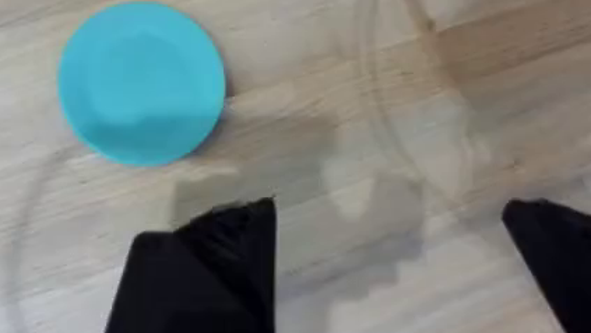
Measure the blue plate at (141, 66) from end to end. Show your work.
Actual size ≈ 11.4 cm
Edges: (59, 84), (224, 84)
Size in pixels = 224 − 59 = 165 px
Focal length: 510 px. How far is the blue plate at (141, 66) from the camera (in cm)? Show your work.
Distance = focal length × actual size ÷ size in pixels = 510 × 11.4 ÷ 165 = 35.2 cm
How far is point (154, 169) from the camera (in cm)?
36.9
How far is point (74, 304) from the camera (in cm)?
36.2
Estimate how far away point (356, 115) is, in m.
0.391
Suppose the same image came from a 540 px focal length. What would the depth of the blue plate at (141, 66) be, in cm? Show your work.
Distance = focal length × actual size ÷ size in pixels = 540 × 11.4 ÷ 165 = 37.3 cm
